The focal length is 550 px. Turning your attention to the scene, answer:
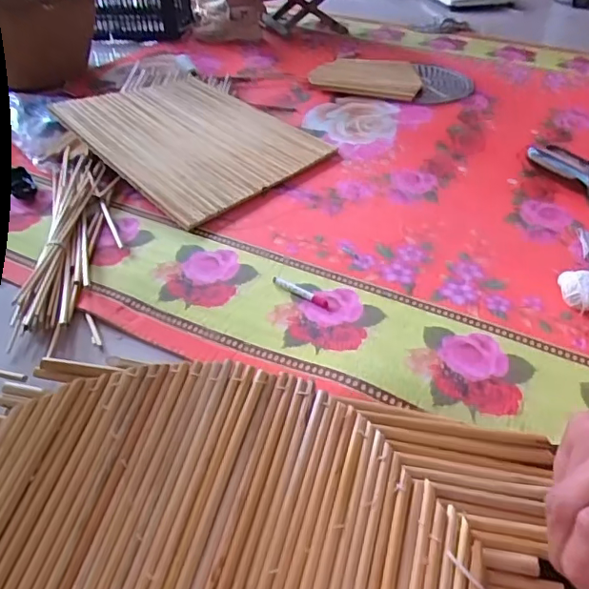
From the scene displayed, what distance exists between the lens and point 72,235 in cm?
99.0

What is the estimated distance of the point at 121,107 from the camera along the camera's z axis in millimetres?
1264

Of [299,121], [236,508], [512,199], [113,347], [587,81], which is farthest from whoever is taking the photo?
[587,81]

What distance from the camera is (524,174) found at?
1.180 meters

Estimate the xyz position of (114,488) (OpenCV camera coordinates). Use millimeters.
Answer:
(-108, 116, 328)

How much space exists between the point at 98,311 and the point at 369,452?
643mm

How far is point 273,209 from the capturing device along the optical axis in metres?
1.083

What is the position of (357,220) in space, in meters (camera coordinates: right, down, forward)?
(0.124, -0.144, 1.065)

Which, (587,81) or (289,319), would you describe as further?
(587,81)

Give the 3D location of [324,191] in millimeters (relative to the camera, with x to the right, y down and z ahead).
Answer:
(62, -215, 1137)

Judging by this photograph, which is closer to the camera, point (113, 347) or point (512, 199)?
point (113, 347)

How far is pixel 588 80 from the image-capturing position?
1523 millimetres

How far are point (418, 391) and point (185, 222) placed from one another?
55.4 cm

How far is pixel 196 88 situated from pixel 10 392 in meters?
1.196

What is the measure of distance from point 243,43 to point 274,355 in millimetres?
1305

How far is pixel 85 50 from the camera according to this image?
5.004ft

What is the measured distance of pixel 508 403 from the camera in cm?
74.2

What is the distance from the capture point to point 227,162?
46.06 inches

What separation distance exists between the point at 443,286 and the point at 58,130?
95.9 centimetres

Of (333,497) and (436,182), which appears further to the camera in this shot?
(436,182)

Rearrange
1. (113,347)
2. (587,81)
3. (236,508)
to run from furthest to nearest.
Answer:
(587,81) > (113,347) > (236,508)

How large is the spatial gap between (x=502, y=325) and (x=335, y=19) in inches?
59.03

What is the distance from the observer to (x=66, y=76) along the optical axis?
1513 millimetres
